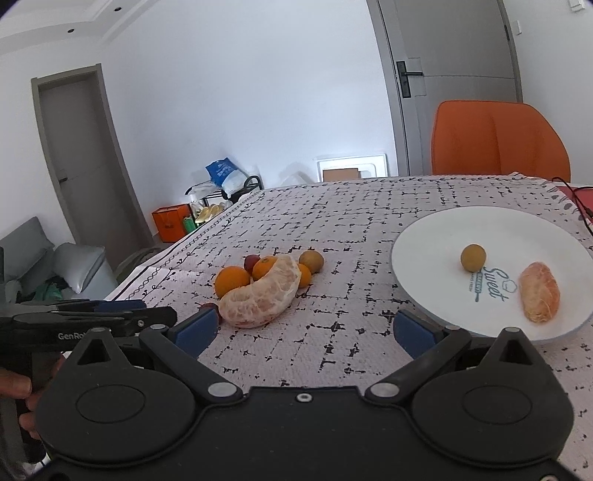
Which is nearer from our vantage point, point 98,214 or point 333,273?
point 333,273

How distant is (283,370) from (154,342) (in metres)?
0.139

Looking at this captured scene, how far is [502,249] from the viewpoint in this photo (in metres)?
0.241

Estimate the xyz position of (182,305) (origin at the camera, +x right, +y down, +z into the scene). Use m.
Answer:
(-0.141, 0.070, 0.291)

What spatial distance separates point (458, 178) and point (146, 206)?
2.844m

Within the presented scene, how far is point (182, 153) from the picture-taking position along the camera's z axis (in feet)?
7.004

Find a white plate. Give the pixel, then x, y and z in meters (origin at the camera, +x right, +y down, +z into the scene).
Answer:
(445, 237), at (0.150, -0.008, 0.269)

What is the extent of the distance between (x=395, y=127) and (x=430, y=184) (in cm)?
126.1

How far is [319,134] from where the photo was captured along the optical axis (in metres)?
1.730

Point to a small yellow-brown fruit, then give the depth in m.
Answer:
(473, 256), 0.226 m

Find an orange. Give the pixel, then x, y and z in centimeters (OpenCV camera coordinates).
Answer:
(232, 281), at (-7.0, 3.7, 26.5)

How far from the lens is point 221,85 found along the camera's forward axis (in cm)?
173.7

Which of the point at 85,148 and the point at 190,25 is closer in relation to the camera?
the point at 190,25

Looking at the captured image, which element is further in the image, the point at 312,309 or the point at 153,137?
the point at 153,137

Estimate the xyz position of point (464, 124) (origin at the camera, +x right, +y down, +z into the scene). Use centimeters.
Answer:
(45.4, -34.1, 63.4)

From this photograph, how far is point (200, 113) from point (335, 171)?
45.94 inches

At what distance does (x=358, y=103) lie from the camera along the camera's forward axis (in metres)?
1.537

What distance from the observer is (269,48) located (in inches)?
59.15

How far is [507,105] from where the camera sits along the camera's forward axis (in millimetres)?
600

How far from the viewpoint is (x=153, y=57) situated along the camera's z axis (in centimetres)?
170.5

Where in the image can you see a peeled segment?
[538,296]
